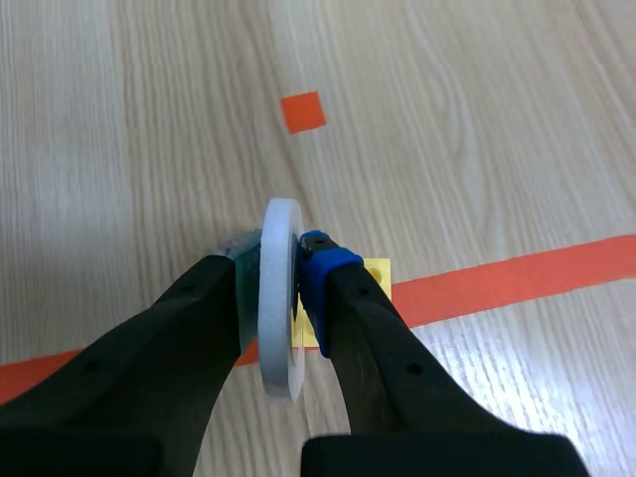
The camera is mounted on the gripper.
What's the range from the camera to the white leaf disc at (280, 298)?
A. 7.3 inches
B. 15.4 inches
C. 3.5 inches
C
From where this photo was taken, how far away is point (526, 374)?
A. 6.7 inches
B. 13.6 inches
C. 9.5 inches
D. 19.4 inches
A
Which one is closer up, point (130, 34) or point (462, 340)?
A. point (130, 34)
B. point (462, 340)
B
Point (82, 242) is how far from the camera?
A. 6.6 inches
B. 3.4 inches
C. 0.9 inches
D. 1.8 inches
A
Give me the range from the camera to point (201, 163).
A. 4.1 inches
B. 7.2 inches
B
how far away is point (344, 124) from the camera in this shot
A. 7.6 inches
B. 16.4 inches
A
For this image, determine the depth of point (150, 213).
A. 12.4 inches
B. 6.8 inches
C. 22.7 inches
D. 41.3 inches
B
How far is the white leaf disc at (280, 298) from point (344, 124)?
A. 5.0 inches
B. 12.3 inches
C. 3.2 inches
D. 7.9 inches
A
